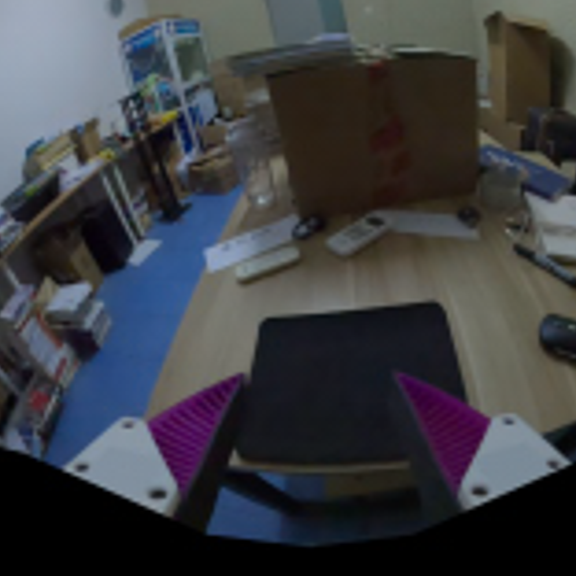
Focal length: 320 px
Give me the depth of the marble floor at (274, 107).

I'd need a view that shows the marble floor, and this one doesn't.

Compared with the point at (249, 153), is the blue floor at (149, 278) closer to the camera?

Nope.

